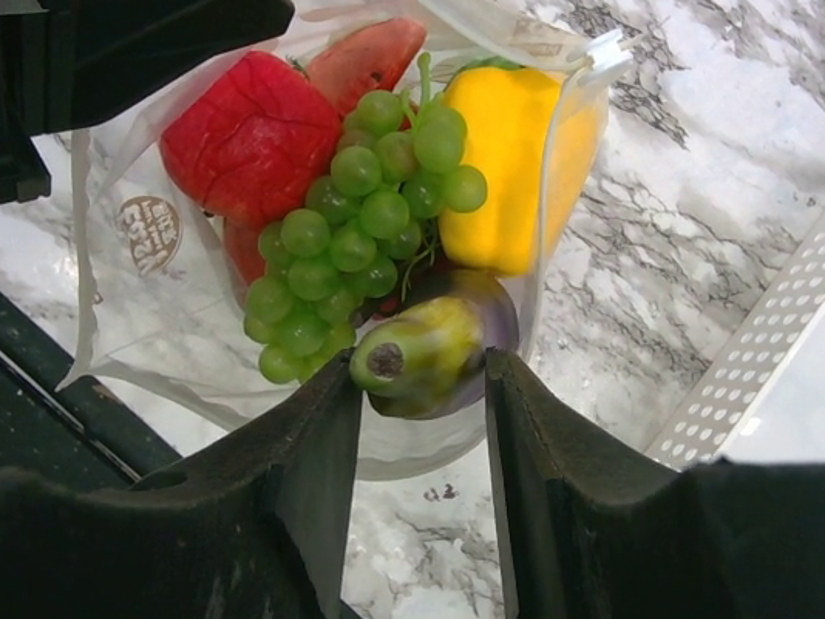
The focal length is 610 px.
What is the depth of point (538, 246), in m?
0.252
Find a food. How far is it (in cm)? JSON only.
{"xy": [247, 150], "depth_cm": 21.6}
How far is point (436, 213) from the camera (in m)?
0.242
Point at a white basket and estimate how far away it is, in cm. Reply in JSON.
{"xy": [799, 400], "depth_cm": 42.3}
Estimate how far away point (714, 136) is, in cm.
42.8
